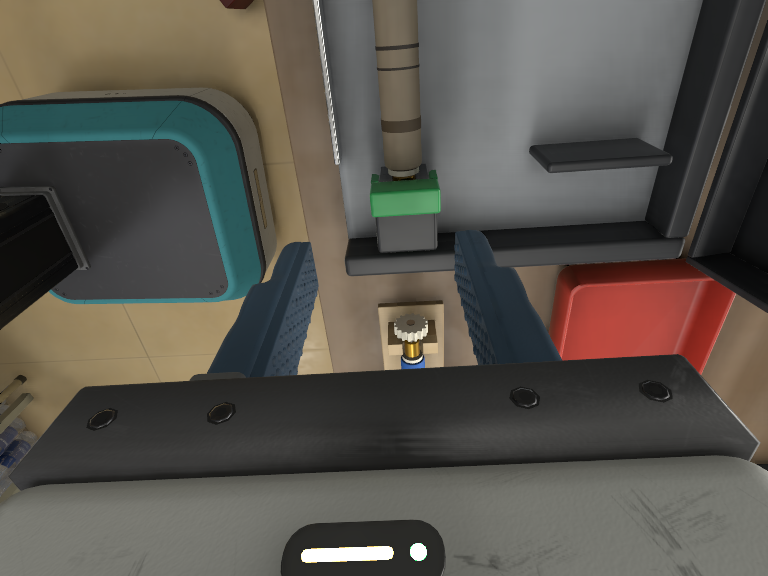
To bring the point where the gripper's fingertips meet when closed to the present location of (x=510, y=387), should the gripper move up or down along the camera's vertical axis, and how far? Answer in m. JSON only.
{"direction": "down", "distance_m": 0.028}

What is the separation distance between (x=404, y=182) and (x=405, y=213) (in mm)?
16

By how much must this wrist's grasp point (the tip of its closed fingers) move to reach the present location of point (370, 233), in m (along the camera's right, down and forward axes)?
(-0.008, -0.021, 0.086)

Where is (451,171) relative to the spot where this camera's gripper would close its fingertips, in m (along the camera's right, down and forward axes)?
(0.036, -0.051, 0.066)

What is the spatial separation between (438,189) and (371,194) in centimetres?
3.0

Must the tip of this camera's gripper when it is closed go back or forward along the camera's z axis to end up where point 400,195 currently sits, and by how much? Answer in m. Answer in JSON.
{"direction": "forward", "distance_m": 0.029}

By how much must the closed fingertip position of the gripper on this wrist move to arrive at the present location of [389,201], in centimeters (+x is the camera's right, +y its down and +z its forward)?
(0.2, -2.8, 3.0)

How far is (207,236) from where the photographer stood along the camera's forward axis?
870mm

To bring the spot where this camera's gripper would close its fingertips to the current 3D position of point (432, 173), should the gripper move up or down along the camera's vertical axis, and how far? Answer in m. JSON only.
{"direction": "up", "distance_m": 0.045}

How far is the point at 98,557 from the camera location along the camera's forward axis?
5.3 cm

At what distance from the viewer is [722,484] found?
54 mm

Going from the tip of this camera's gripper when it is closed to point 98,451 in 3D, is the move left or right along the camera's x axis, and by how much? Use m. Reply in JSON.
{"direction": "left", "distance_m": 0.045}

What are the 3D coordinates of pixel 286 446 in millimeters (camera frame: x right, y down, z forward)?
(-15, 24, 65)

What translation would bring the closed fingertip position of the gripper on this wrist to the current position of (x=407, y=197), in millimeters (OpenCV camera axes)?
(10, -30, 29)

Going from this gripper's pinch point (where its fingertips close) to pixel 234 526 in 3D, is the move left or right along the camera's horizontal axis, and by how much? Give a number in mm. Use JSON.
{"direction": "left", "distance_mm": 19}

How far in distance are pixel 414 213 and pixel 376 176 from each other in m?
0.031

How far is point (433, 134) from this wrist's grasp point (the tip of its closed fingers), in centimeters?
9.1

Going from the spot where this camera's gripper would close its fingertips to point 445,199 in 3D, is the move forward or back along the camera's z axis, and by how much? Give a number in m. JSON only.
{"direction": "forward", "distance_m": 0.074}

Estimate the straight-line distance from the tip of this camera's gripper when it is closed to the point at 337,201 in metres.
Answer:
0.137

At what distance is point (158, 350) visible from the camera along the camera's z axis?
1.395m
